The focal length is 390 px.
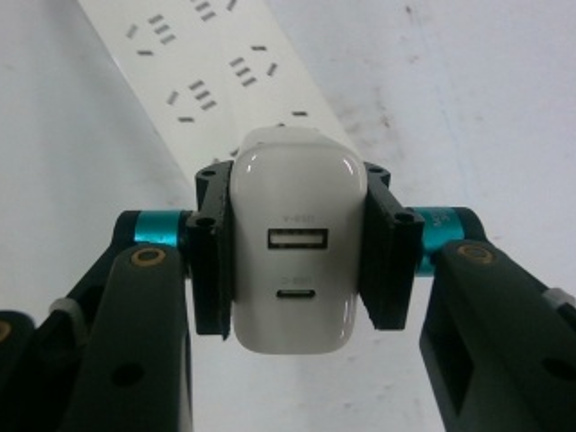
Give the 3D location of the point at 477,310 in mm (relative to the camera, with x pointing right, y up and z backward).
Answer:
(29, -14, -62)

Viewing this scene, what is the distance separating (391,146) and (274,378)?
0.159 meters

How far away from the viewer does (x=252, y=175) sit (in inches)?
3.51

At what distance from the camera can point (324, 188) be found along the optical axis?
0.090 meters

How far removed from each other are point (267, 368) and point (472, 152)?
0.185 metres

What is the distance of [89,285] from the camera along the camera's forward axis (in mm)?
71

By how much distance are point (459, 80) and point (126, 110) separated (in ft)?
0.688

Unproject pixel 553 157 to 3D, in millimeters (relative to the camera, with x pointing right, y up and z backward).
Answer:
(170, 38, -265)

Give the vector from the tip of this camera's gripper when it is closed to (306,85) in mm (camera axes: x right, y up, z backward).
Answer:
(10, 77, -100)

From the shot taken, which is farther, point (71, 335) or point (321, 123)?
point (321, 123)

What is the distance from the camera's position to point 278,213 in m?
0.090

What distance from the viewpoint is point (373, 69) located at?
25.0 cm

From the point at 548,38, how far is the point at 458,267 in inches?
10.67

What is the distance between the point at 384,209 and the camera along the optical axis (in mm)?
86

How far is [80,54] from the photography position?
22.5 centimetres

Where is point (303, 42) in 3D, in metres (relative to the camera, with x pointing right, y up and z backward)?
(0.009, 0.108, -0.245)

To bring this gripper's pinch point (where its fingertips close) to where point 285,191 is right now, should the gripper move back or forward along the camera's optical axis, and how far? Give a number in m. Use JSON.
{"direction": "back", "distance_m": 0.023}

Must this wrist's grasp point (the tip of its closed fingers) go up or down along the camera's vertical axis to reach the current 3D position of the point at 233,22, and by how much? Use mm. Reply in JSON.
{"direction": "up", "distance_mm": 111}

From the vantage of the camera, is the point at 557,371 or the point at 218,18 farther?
the point at 218,18

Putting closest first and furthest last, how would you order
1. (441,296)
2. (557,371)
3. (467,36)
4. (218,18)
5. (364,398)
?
(557,371), (441,296), (218,18), (364,398), (467,36)

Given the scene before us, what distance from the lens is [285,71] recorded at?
0.694 ft

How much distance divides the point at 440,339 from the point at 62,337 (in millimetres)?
67

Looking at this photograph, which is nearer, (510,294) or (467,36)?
(510,294)

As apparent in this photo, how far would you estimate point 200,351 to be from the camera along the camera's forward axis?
0.227 meters

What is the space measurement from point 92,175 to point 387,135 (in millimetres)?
181

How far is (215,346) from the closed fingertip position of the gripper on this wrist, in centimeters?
14.3

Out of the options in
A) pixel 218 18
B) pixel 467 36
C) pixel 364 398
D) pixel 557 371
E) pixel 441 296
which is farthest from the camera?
pixel 467 36
